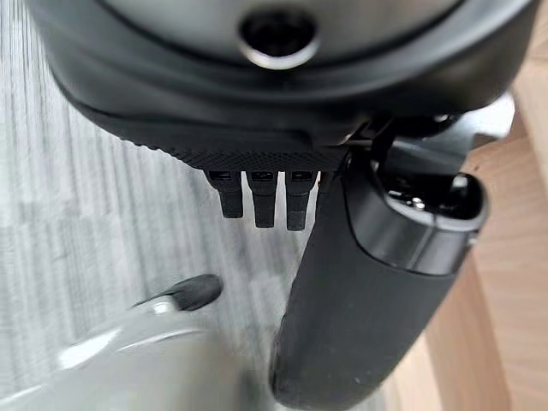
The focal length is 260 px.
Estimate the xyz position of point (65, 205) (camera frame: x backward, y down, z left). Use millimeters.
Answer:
(-517, -19, 439)

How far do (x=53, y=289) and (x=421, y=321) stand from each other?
64.9cm

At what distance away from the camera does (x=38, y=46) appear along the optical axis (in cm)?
54.8

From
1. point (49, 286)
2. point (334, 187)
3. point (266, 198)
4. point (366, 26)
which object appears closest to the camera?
point (366, 26)

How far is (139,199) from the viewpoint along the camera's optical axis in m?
0.556

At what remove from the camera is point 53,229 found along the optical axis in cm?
50.6

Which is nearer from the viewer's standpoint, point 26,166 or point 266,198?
point 266,198

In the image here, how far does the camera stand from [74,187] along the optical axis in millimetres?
527

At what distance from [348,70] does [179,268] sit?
0.581 metres

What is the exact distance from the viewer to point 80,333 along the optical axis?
0.492 m

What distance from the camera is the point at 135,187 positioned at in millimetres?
557

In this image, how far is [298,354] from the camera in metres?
0.083

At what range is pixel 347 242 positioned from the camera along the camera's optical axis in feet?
0.201

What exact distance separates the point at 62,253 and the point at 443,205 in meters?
0.651

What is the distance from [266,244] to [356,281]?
1.837 ft

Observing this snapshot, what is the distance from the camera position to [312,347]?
7.8cm

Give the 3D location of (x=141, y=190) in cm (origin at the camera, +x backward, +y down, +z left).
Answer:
(-55.9, -5.4, 31.1)

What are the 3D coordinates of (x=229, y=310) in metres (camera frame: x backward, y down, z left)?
(-0.571, 0.208, 0.124)

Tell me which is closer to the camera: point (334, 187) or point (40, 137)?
point (334, 187)

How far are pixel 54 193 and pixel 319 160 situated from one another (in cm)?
64.3

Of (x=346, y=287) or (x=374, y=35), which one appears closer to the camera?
(x=374, y=35)

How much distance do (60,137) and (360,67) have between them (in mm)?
696

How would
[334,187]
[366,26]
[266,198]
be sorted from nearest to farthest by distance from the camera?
[366,26]
[334,187]
[266,198]
